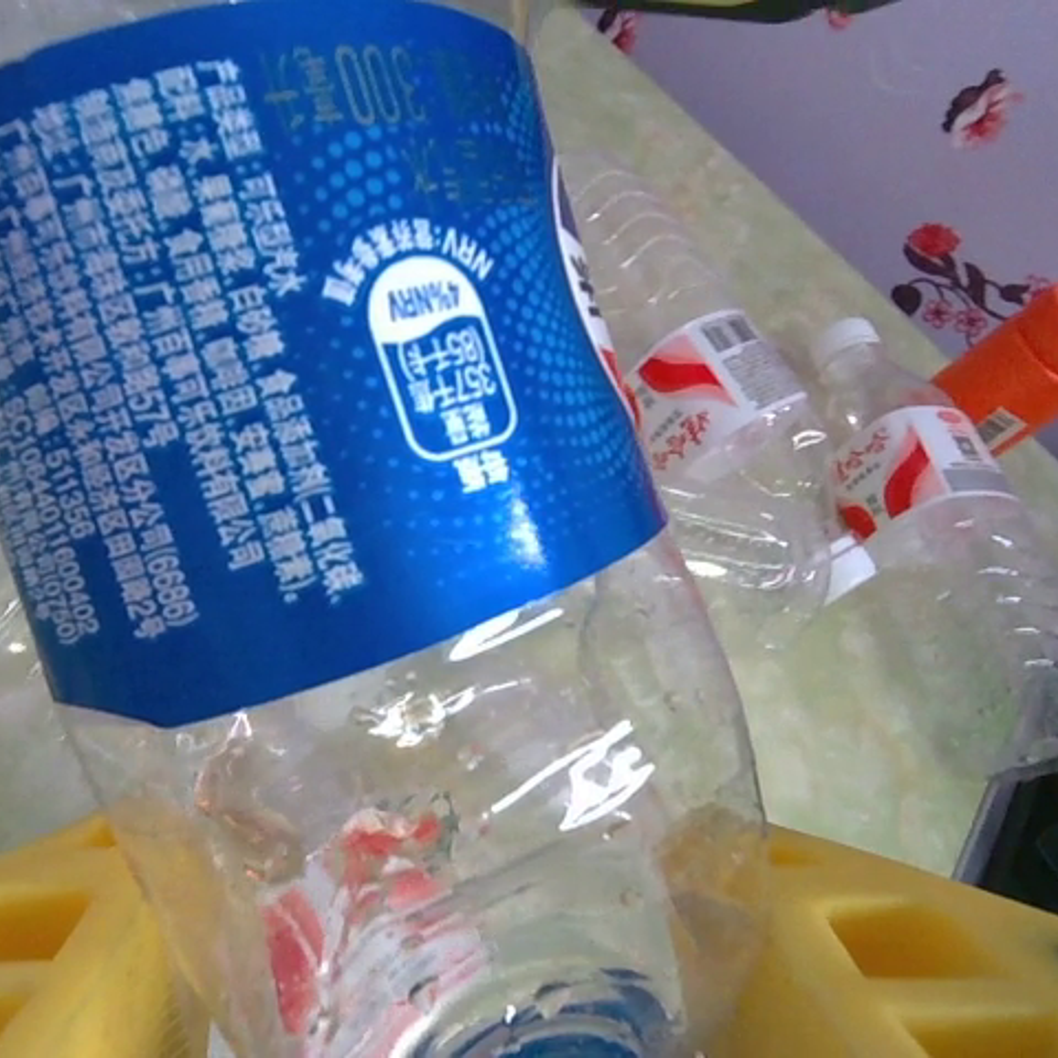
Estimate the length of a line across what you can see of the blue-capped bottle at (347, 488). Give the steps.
Real size: about 5.0 cm
Endpoints: (20, 588), (625, 404)
Apparent size = sqrt((625 - 20)^2 + (588 - 404)^2) = 632 px
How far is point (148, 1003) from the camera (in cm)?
7.0
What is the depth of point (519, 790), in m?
0.059
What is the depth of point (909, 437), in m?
0.380
